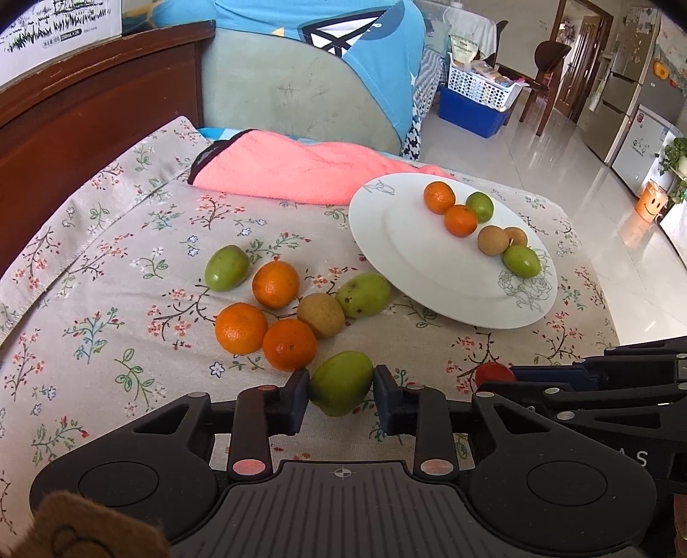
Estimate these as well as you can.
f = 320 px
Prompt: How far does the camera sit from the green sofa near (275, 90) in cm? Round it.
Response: Estimated at 38 centimetres.

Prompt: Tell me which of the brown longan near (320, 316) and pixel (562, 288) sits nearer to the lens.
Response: That's the brown longan near (320, 316).

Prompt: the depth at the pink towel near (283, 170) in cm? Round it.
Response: It's about 30 centimetres away.

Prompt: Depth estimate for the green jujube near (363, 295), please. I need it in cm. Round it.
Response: Close to 20 centimetres.

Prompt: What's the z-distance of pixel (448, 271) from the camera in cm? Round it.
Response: Close to 25 centimetres.

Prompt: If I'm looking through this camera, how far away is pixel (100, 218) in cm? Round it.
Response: Pixel (100, 218) sits about 25 centimetres away.

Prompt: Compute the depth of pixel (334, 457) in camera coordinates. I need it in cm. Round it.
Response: It's about 16 centimetres away.

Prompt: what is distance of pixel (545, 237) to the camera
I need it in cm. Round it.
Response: Roughly 33 centimetres.

